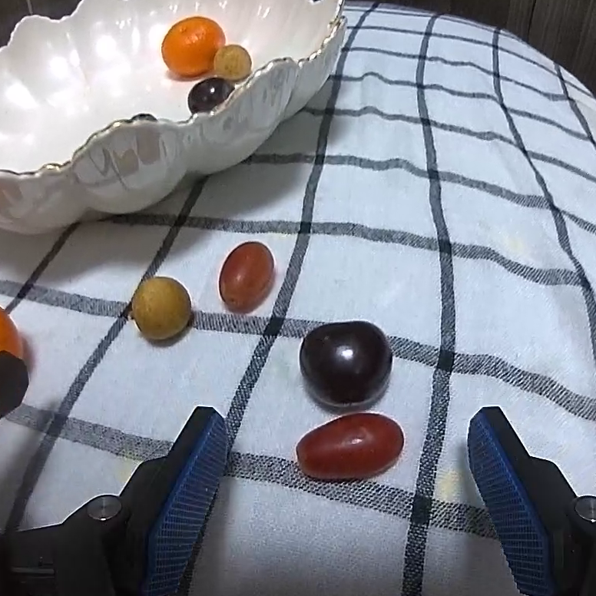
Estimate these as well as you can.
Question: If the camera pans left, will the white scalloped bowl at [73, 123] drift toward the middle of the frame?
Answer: Yes.

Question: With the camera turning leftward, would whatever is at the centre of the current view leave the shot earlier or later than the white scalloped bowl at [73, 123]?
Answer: Earlier.

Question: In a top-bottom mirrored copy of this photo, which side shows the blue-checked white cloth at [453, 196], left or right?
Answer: Right.

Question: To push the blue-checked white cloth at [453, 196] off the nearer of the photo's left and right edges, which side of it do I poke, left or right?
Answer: Left.

